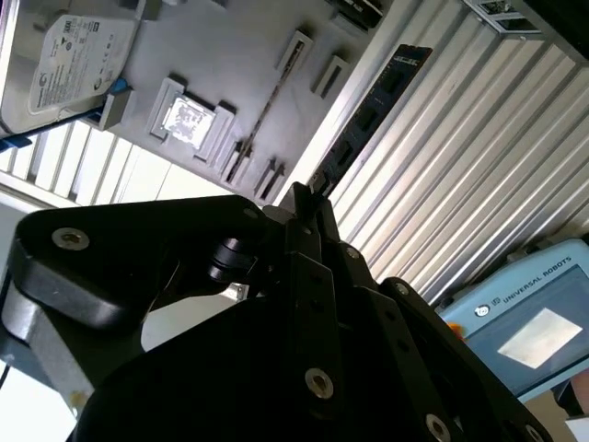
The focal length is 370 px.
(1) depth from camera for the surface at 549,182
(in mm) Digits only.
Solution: 374
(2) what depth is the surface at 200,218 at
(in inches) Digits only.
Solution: 4
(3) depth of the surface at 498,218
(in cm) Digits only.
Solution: 39
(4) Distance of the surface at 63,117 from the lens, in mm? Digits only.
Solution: 253
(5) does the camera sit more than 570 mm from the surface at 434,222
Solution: No.
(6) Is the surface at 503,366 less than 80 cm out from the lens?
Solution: Yes.
